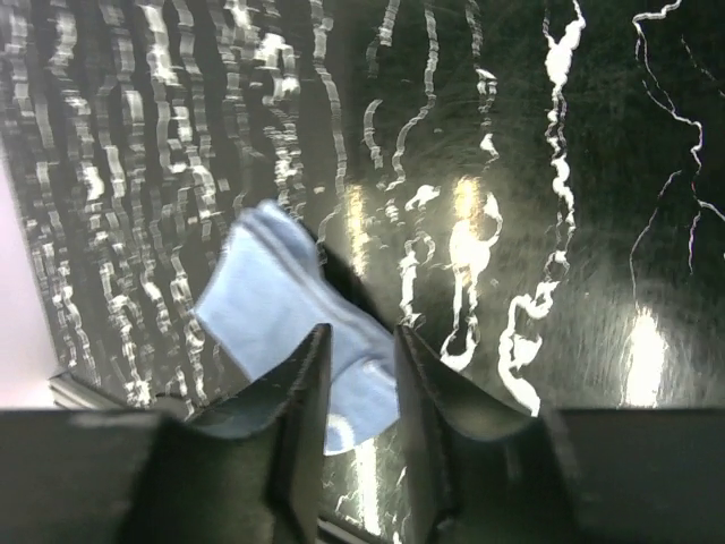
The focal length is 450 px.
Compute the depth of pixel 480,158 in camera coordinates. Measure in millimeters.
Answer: about 244 millimeters
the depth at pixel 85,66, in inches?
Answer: about 17.3 inches
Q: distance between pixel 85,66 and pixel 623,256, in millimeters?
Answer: about 506 millimeters
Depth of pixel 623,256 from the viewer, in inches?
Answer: about 8.6 inches
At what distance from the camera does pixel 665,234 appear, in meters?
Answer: about 0.205 meters
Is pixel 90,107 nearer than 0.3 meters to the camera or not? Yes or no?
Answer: no
